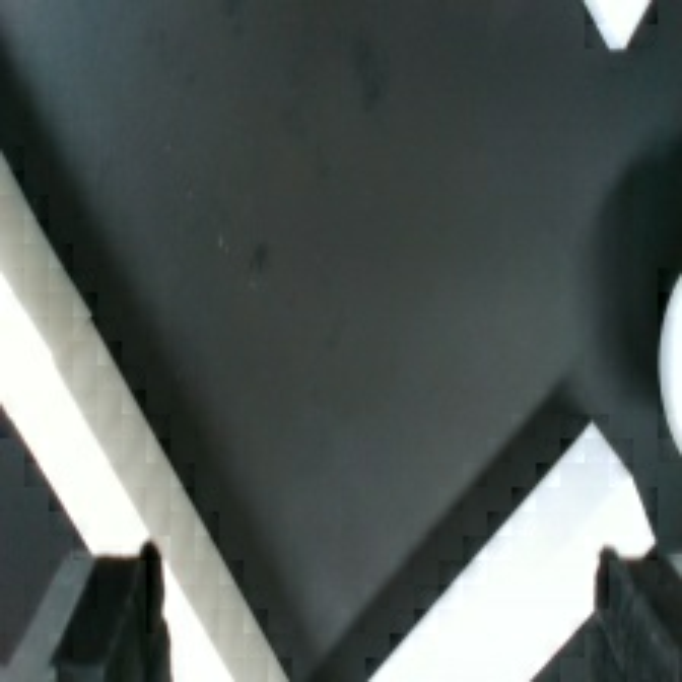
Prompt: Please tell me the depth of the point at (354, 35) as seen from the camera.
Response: 0.183 m

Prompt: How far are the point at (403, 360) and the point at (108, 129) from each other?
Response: 0.128 m

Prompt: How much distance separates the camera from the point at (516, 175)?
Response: 0.194 m

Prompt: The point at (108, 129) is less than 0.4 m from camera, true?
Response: Yes

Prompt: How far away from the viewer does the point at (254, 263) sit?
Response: 0.196 m

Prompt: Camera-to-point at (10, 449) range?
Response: 0.208 m

